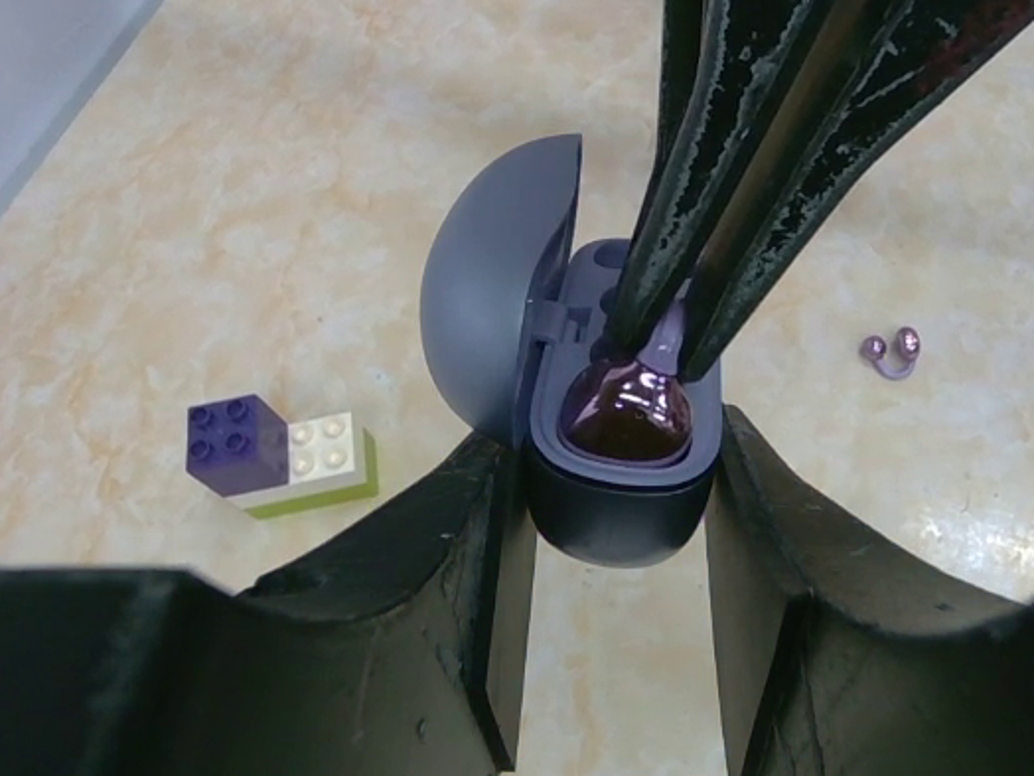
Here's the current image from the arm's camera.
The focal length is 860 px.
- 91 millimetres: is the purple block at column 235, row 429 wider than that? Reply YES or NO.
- NO
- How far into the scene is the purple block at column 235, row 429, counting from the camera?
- 37.7 centimetres
